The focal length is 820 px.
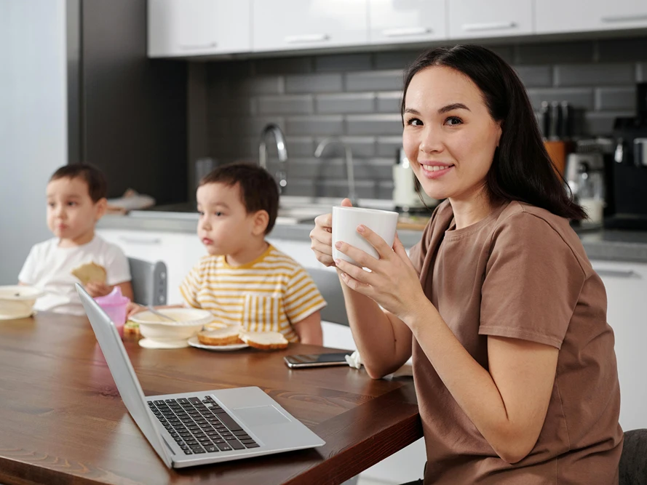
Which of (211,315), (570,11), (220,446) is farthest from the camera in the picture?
(570,11)

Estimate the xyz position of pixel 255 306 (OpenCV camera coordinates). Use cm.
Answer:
(-17, 16, 202)

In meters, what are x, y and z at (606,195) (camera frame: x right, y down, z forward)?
(1.08, -0.18, 3.14)

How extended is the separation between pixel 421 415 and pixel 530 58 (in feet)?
7.78

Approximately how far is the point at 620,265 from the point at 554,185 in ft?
4.66

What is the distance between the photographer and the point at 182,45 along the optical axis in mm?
3597

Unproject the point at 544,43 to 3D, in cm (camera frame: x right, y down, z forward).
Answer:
(88, -79, 327)

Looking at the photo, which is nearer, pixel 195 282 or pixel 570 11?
pixel 195 282

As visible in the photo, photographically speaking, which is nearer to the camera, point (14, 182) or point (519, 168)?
point (519, 168)

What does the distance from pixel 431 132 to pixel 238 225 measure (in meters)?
0.91

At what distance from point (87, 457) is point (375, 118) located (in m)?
2.79

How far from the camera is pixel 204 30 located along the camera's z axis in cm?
353

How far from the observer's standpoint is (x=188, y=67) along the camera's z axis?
13.1 ft

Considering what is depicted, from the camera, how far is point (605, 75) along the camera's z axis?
320 cm

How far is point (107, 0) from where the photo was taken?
3.47 m

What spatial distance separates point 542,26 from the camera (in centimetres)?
293

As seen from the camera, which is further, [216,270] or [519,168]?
[216,270]

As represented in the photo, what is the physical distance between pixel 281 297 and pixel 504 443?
95cm

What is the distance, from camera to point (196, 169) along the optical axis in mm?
4042

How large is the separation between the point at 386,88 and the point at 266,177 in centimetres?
158

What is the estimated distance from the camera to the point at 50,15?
130 inches

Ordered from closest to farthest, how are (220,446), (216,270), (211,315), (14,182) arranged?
(220,446) < (211,315) < (216,270) < (14,182)

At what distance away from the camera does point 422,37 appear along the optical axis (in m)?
3.12
